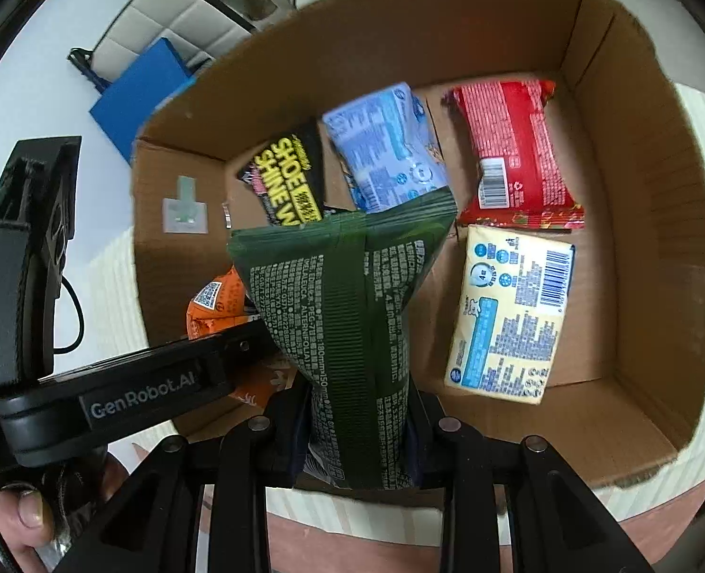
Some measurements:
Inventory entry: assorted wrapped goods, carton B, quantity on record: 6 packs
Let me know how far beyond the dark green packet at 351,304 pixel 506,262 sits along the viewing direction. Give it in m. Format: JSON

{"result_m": 0.055}

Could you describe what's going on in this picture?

A black gripper holds a dark green packet over an open cardboard box. Inside the box are more packets in orange, black and yellow, light blue, red, and cream and blue. Part of a person's hand shows at the lower left.

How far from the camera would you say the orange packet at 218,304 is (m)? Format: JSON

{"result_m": 0.127}

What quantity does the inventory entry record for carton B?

6 packs

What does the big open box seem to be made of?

Brown cardboard

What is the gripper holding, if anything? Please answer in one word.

Packet

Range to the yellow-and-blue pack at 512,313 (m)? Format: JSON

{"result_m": 0.134}

